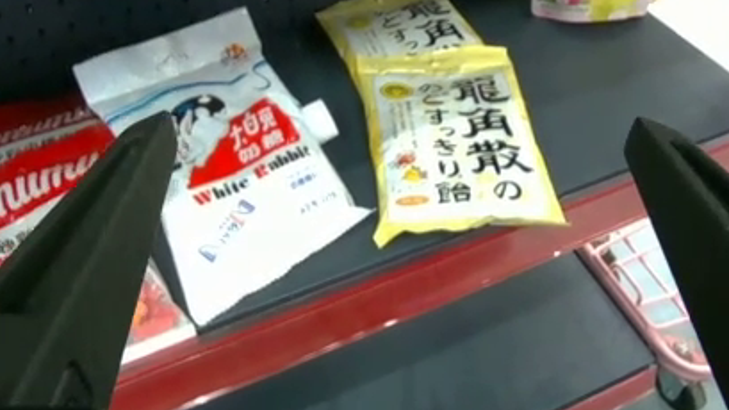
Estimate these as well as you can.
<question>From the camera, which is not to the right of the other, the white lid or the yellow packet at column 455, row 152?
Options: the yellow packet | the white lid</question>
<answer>the white lid</answer>
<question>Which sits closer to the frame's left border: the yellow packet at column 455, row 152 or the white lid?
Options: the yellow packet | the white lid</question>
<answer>the white lid</answer>
